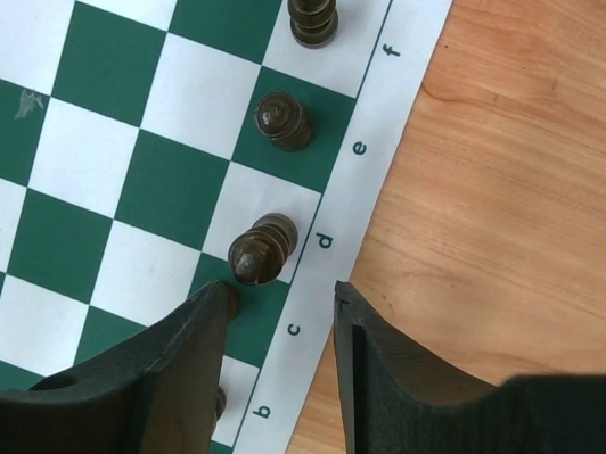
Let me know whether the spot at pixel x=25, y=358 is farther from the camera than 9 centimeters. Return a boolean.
True
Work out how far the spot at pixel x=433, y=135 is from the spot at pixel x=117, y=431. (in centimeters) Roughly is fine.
Around 15 centimeters
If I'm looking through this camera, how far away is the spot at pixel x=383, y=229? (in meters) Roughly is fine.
Around 0.19 meters
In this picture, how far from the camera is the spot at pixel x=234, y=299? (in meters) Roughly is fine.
Around 0.19 meters
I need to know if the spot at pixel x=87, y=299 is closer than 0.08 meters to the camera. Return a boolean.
False
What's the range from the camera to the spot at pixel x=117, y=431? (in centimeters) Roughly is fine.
Around 6 centimeters
